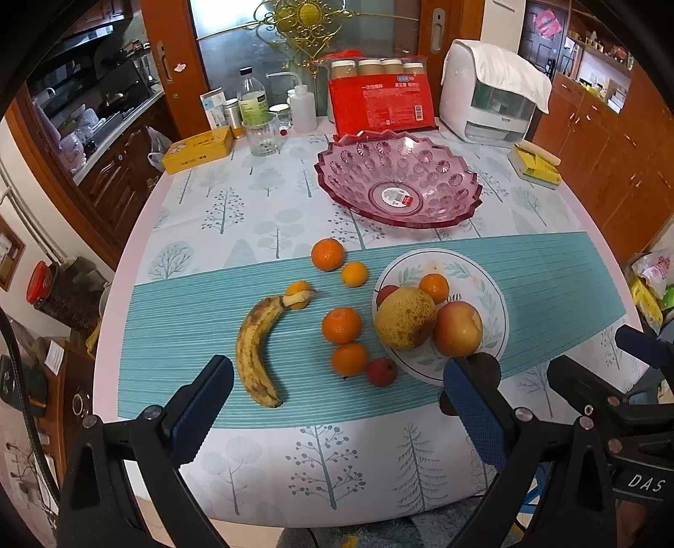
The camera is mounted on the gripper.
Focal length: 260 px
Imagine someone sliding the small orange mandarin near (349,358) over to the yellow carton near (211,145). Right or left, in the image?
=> left
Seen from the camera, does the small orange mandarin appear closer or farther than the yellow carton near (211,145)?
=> closer
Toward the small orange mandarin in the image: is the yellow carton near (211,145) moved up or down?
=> down
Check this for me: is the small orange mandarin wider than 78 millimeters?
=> Nope.
